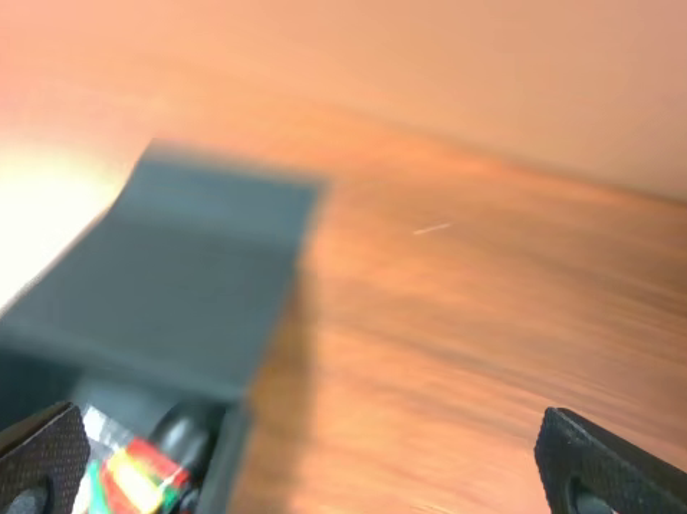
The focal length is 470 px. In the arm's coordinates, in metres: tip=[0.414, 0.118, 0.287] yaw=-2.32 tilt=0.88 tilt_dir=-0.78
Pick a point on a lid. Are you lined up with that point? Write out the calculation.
Lid: pixel (155, 300)
Going straight down, the gripper lands at: (301, 467)
Offset right in the image ≈ -0.119 m
Offset up in the image ≈ 0.120 m
Image right, in the arm's axes = (cos(yaw), sin(yaw)) = (cos(-2.32), sin(-2.32)) = (-0.681, -0.732)
Image up, in the arm's axes = (-sin(yaw), cos(yaw)) = (0.732, -0.681)
Move = offset right × image right + offset up × image up = -0.119 × (-0.681, -0.732) + 0.120 × (0.732, -0.681) = (0.169, 0.005) m
Target = tip + move = (0.414, 0.118) + (0.169, 0.005) = (0.583, 0.123) m
Distance to move = √(0.169² + 0.005²) = 0.169 m
Lined up (within 0.02 m)? 0.169 ≥ 0.02, so no
